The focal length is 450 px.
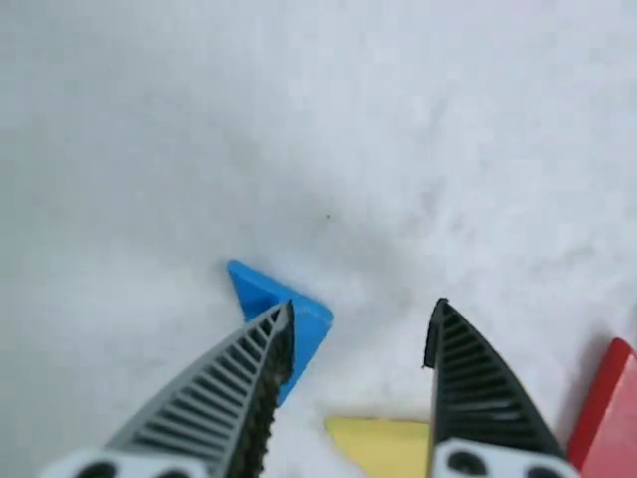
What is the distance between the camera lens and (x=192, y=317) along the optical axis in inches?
5.31

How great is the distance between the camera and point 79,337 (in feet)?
0.451

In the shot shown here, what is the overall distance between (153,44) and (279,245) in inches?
2.37

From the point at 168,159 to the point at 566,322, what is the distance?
0.123 metres

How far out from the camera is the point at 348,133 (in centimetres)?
11.8

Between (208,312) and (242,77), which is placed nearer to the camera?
(242,77)

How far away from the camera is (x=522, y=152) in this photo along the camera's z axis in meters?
0.119

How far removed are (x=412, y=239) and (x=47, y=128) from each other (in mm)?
103

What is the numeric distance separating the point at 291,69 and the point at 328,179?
0.030 meters

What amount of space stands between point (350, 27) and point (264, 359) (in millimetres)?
81

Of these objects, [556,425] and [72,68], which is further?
[556,425]

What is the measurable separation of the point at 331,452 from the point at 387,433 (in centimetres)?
2.0

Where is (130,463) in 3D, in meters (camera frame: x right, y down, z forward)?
(-0.029, 0.035, 0.071)

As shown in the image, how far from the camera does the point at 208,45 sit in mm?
112

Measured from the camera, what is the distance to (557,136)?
11.8cm

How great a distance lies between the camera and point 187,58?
0.370ft

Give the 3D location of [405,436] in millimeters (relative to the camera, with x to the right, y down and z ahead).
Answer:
(28, 62, 143)

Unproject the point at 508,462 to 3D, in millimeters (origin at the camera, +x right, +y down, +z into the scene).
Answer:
(30, 36, 72)

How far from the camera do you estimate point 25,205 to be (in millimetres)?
126

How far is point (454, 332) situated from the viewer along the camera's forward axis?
105mm
